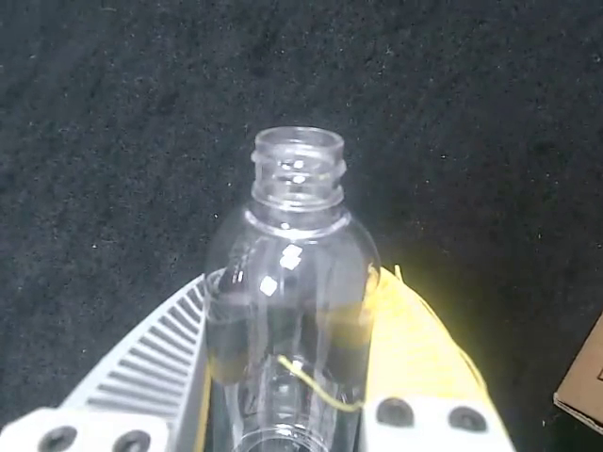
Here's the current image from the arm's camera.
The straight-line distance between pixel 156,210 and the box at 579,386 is 0.176 metres.
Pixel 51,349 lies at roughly 0.162 metres from the camera.
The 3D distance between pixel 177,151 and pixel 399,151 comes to 0.088 metres.
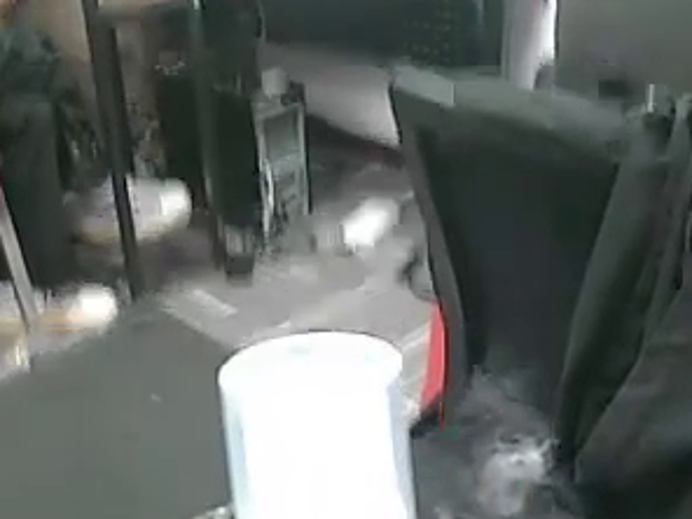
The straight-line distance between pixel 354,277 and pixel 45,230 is 0.638 metres.
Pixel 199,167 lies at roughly 2.433 metres from the camera.
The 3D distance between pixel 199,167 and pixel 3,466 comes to 1.847 metres.
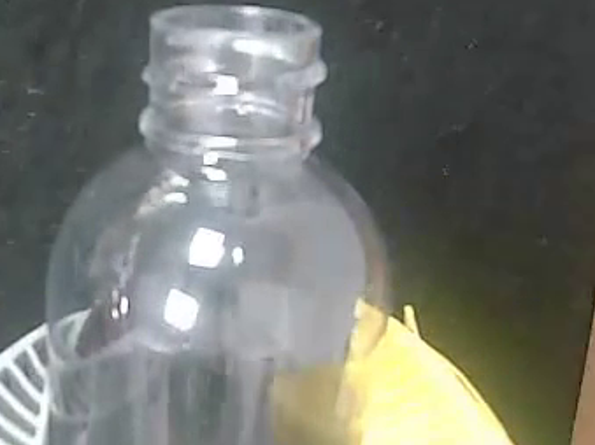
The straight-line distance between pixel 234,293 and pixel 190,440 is 0.018 metres.
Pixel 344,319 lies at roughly 0.101 metres from the camera.
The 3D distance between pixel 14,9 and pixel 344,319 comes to 0.132 metres.
